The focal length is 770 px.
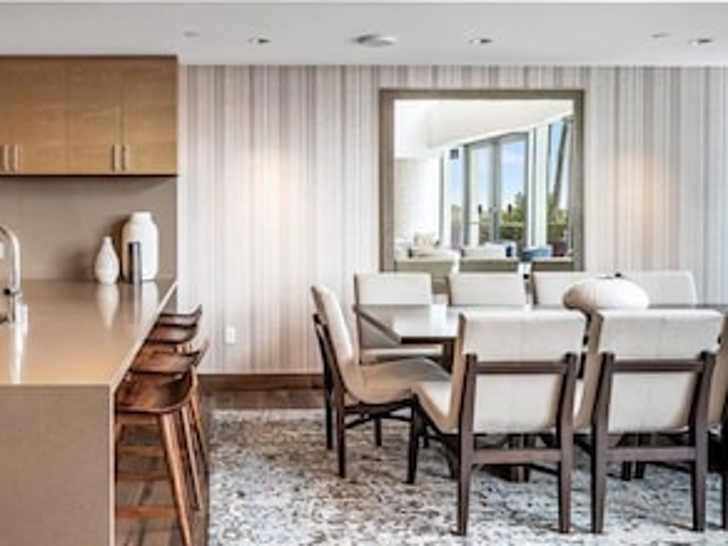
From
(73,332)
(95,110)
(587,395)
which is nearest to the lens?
(73,332)

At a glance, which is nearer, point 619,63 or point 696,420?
point 696,420

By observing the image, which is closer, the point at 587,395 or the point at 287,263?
the point at 587,395

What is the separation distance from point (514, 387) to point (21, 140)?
3.30 m

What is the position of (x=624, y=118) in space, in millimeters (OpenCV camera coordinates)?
(1853, -1151, 6031)

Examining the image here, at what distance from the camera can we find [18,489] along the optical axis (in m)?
2.03

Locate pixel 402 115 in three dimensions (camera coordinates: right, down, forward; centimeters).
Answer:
(26, -115, 571)

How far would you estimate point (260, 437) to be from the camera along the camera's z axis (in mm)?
4380

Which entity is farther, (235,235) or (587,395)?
(235,235)

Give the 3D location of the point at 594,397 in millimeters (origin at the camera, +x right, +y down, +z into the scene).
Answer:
(874, 478, 3308)

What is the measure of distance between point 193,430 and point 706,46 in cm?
396

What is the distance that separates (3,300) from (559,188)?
4126mm

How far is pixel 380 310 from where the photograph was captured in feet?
13.8

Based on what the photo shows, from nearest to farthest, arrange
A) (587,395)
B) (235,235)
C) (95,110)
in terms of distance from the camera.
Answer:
(587,395) < (95,110) < (235,235)

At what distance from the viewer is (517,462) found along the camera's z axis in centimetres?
321

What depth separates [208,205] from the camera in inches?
213

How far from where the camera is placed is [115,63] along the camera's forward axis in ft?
15.2

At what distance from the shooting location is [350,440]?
175 inches

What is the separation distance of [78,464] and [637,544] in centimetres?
220

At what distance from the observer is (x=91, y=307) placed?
355cm

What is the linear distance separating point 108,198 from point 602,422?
329cm

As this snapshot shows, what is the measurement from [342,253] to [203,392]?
55.4 inches

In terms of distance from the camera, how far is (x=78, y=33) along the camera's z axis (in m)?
3.98
